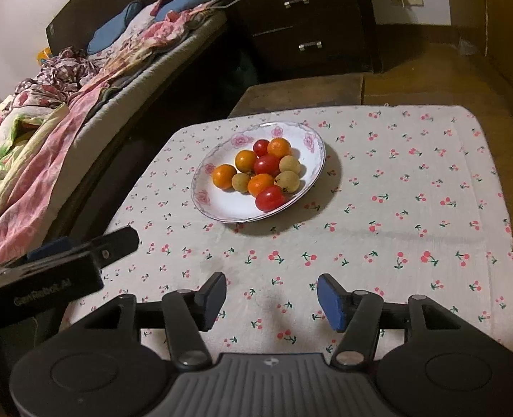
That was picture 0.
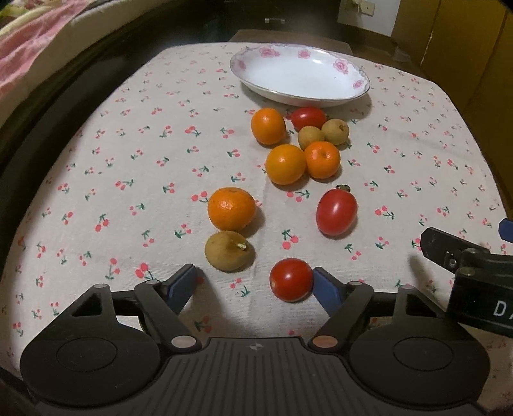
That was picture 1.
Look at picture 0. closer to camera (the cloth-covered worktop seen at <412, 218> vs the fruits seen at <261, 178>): the cloth-covered worktop
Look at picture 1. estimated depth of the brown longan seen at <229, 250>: 15.1cm
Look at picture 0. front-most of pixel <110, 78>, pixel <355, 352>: pixel <355, 352>
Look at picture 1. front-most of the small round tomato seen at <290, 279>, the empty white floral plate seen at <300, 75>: the small round tomato
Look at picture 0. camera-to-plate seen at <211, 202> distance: 35.4cm
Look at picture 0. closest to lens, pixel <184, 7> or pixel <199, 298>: pixel <199, 298>
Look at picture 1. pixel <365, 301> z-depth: 8.2cm
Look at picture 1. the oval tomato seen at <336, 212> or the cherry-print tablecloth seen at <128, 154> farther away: the cherry-print tablecloth
